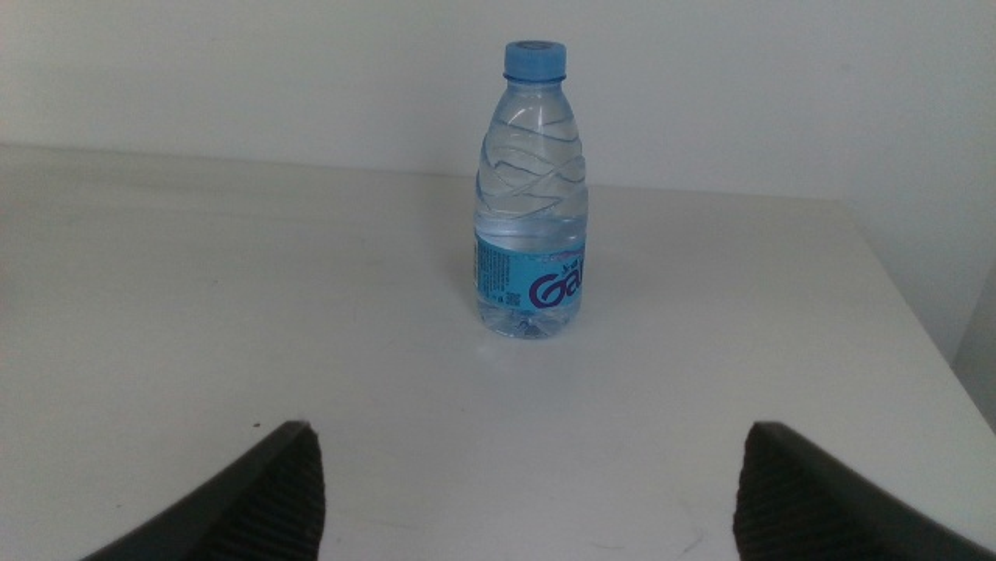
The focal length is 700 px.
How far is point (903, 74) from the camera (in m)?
0.558
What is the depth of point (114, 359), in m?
0.402
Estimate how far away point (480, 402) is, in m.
0.375
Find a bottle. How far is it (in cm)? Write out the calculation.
Position in the image: (531, 215)
Edge pixels: (531, 41), (531, 337)
Size in pixels = 337 - 41 = 296 px
Actual size ~ 16.7 cm
Depth = focal length * actual size / size in pixels = 700 * 16.7 / 296 = 39.5 cm
